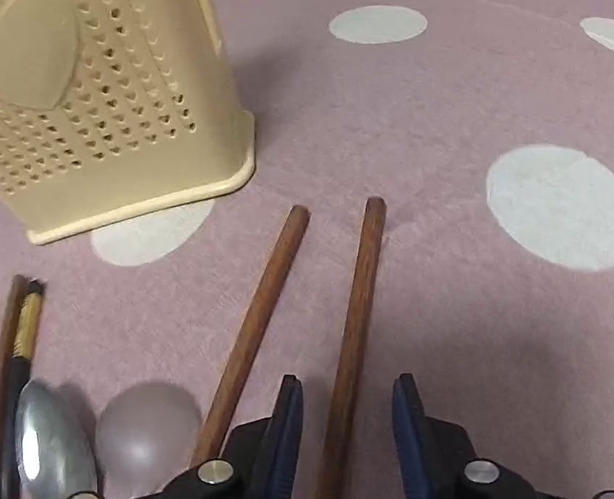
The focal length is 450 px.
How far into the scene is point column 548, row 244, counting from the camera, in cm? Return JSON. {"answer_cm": 15.0}
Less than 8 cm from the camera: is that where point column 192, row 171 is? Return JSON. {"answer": false}
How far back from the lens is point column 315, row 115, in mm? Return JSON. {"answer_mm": 224}
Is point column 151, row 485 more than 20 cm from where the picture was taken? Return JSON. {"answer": false}
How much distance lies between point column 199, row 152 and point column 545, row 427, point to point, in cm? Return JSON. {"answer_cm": 16.7}
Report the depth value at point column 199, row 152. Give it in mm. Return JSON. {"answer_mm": 184}
